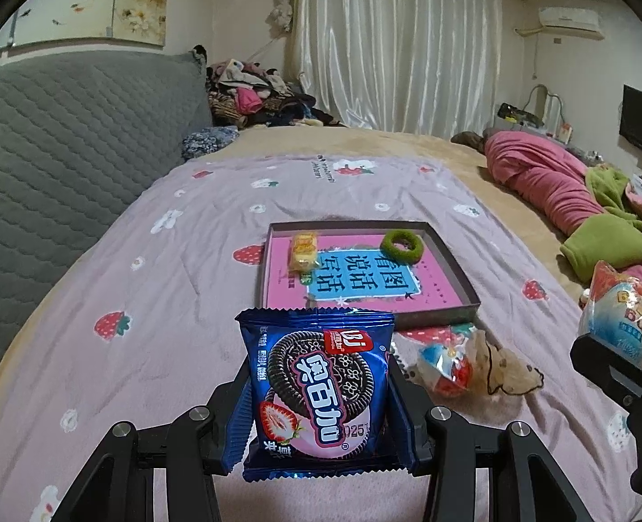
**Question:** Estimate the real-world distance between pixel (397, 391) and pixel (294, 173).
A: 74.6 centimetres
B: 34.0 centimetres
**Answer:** A

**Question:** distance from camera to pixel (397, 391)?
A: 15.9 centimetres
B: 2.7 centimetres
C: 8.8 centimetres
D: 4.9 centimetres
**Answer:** C

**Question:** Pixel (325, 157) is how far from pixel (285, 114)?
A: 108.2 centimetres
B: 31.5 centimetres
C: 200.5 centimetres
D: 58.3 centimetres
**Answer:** A

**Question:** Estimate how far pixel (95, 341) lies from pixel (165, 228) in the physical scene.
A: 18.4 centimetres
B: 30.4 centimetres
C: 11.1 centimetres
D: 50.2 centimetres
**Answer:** B

